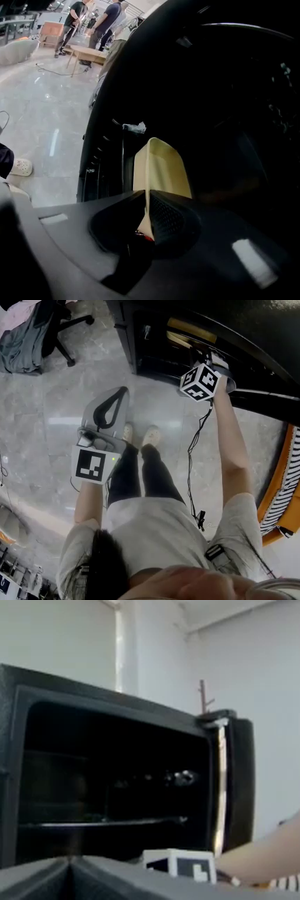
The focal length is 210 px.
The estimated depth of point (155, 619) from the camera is 2.0 m.
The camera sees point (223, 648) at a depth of 2.3 m.
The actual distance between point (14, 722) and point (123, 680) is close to 1.6 m.
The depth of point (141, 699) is 0.3 m.
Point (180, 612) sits 2.3 m from the camera.
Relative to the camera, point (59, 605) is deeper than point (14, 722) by 1.1 m.
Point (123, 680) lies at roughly 1.7 m from the camera.
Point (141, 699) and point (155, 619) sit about 2.1 m from each other.
